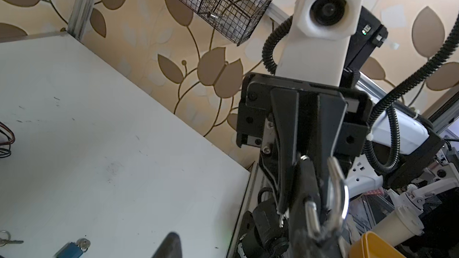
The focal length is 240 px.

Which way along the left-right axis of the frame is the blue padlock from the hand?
left
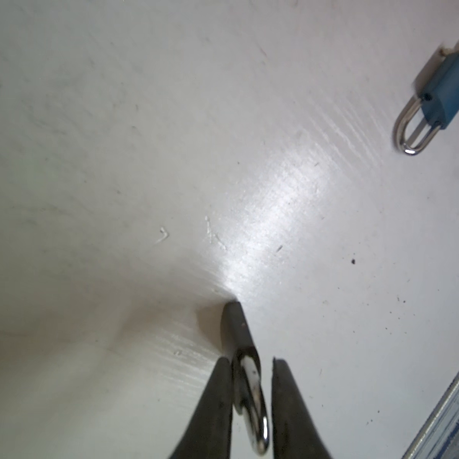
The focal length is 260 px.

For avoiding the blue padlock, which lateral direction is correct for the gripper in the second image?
left
